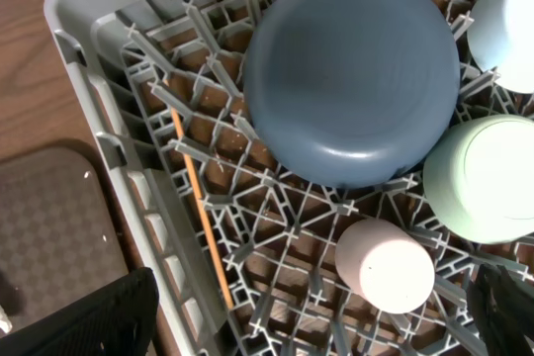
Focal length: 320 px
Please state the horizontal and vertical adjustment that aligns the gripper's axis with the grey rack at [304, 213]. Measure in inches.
0.3 to the left, then 4.1 down
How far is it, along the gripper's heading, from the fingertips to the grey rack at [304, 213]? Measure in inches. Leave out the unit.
8.7
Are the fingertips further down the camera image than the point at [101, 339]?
no
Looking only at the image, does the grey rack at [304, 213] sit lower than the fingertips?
no
